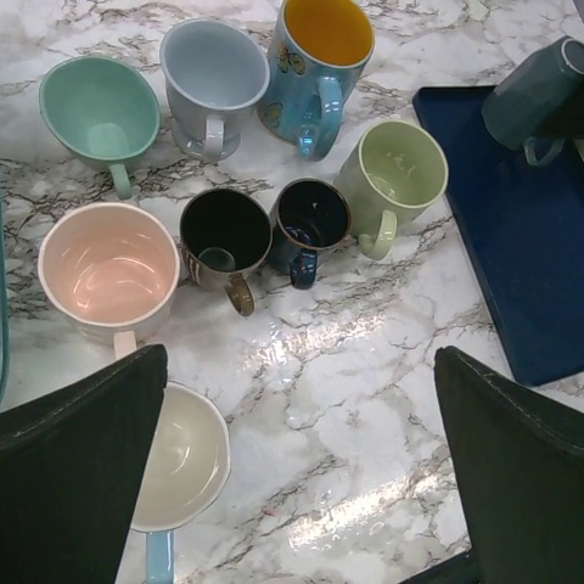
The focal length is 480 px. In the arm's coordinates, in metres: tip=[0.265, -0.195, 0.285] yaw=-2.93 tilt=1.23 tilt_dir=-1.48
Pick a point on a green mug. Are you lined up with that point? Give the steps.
Green mug: pixel (393, 175)
Going straight down, the gripper lands at: (207, 423)
Offset right in the image: about 0.162 m
Offset up in the image: about 0.244 m
Image right, in the arm's axes = (cos(yaw), sin(yaw)) = (cos(-2.93), sin(-2.93)) = (-0.978, -0.210)
Image up, in the arm's axes = (-sin(yaw), cos(yaw)) = (0.210, -0.978)
Move = offset right * image right + offset up * image up = 0.162 * (-0.978, -0.210) + 0.244 * (0.210, -0.978) = (-0.107, -0.273) m
New position = tip + move = (0.265, -0.195) + (-0.107, -0.273) = (0.158, -0.468) m
Distance to move = sqrt((-0.107)^2 + (-0.273)^2) = 0.293 m
Lined up (within 0.02 m)? 0.293 >= 0.02, so no
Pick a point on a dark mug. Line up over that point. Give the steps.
Dark mug: pixel (312, 215)
Going straight down, the gripper lands at: (207, 423)
Offset right in the image: about 0.075 m
Offset up in the image: about 0.182 m
Image right, in the arm's axes = (cos(yaw), sin(yaw)) = (cos(-2.93), sin(-2.93)) = (-0.978, -0.210)
Image up, in the arm's axes = (-sin(yaw), cos(yaw)) = (0.210, -0.978)
Move = offset right * image right + offset up * image up = 0.075 * (-0.978, -0.210) + 0.182 * (0.210, -0.978) = (-0.035, -0.194) m
New position = tip + move = (0.265, -0.195) + (-0.035, -0.194) = (0.230, -0.389) m
Distance to move = sqrt((-0.035)^2 + (-0.194)^2) = 0.197 m
Lined up already (within 0.02 m)? 0.197 >= 0.02, so no
